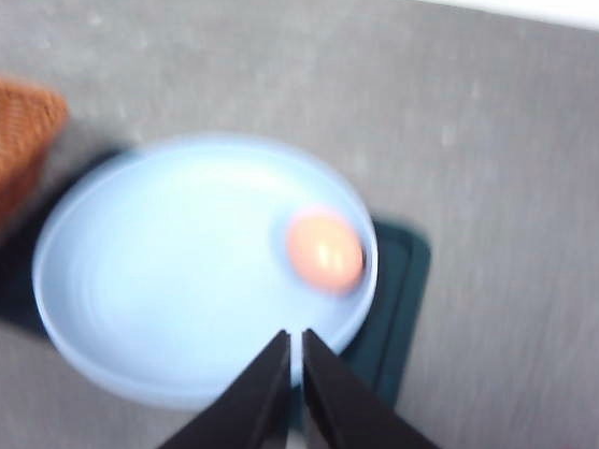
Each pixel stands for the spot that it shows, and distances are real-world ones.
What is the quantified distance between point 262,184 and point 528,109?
273 mm

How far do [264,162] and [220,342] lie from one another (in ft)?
0.449

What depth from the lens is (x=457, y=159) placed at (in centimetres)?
40.6

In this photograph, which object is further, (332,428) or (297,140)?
(297,140)

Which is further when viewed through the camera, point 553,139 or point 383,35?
point 383,35

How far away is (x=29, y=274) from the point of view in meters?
0.308

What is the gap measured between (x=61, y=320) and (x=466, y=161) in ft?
1.045

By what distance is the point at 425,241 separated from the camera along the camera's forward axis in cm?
33.5

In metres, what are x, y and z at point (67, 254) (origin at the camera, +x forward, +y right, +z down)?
(0.295, -0.141, 0.018)

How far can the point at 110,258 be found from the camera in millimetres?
309

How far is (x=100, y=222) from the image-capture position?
0.319 meters

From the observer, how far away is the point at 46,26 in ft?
1.722

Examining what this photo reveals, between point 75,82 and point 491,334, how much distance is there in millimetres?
416

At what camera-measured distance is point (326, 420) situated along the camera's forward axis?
80 millimetres

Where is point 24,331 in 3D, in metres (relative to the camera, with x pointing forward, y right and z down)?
(0.281, -0.159, 0.062)

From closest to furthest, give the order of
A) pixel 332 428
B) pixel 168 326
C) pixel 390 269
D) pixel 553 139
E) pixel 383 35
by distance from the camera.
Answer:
pixel 332 428 < pixel 168 326 < pixel 390 269 < pixel 553 139 < pixel 383 35

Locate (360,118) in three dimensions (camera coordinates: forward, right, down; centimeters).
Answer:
(43.7, 5.5, -9.5)

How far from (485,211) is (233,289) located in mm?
198

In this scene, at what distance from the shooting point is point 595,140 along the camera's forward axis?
0.430 m

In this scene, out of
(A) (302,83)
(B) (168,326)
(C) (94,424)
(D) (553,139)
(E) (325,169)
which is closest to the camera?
(C) (94,424)

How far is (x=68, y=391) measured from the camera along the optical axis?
0.864ft

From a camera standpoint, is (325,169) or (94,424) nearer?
(94,424)

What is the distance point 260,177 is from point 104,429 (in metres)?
0.188
